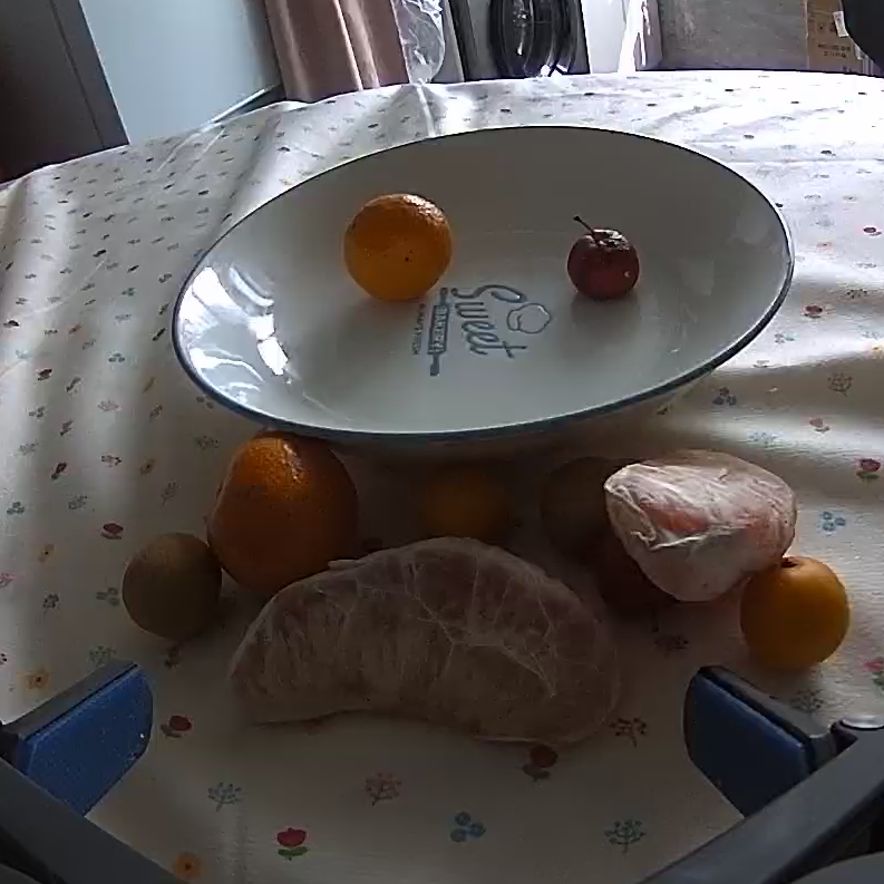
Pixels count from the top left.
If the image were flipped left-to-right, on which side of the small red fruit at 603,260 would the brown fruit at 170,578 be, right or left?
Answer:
right
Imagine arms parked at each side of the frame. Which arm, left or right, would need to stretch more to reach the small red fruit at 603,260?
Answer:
left
